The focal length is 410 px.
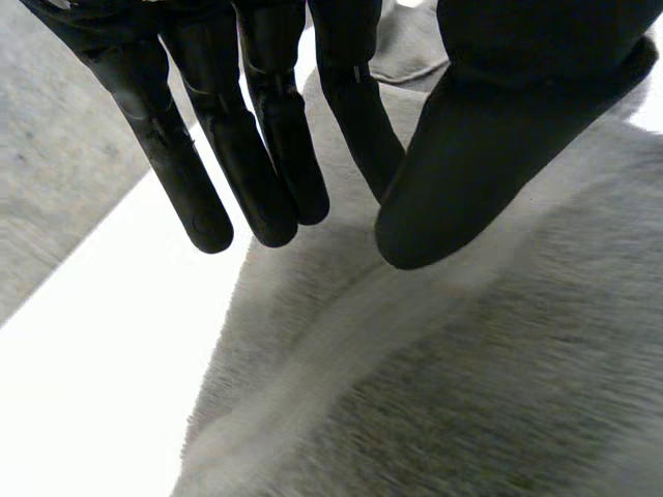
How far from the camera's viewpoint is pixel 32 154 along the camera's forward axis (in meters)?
0.653

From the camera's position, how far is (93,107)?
2.376 feet

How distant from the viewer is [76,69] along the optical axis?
0.707 meters

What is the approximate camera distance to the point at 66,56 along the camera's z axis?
2.289 feet

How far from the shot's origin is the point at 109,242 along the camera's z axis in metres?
0.609

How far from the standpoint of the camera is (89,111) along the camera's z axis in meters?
0.720

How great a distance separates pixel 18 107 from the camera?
64.2 centimetres

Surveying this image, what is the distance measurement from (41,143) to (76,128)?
6.1 cm

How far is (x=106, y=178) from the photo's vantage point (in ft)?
2.409

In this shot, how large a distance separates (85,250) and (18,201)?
128 mm

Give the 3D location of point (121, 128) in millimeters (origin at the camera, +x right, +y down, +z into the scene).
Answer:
(-396, -232, 759)

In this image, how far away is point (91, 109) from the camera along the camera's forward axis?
2.366 ft

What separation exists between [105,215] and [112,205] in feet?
0.079

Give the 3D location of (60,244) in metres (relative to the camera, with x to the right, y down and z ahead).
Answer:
(-0.456, -0.012, 0.676)

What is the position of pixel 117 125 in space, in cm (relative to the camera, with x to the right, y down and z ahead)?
(-40.2, -23.6, 75.4)
